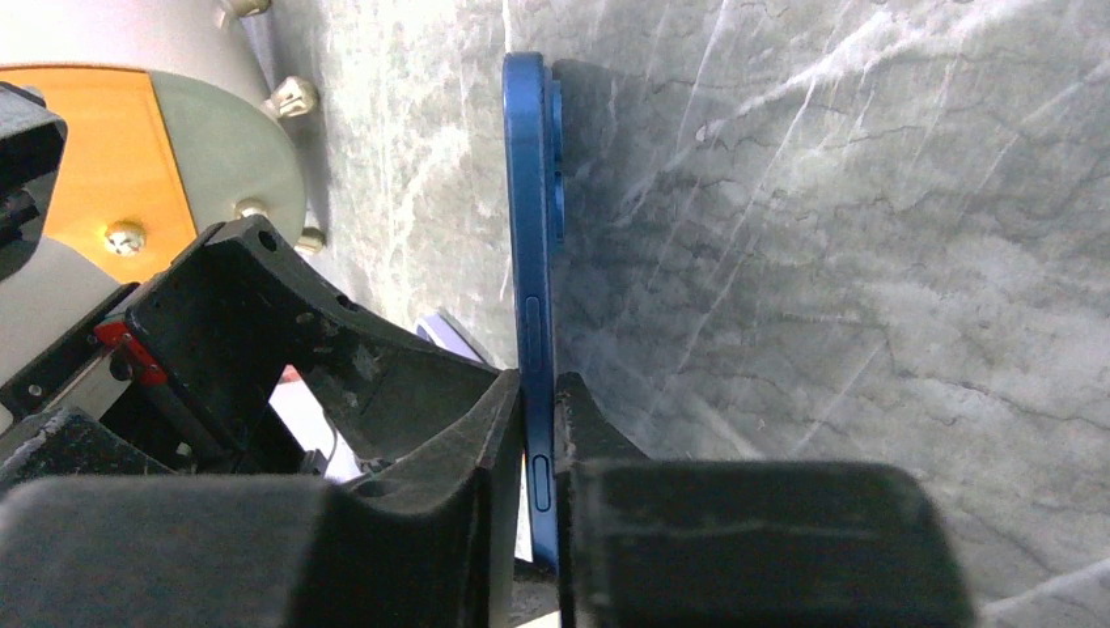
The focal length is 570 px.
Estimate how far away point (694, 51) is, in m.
0.119
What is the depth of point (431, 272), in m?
0.293
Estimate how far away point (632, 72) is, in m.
0.136
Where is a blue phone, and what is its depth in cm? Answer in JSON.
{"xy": [533, 97], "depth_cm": 11.2}
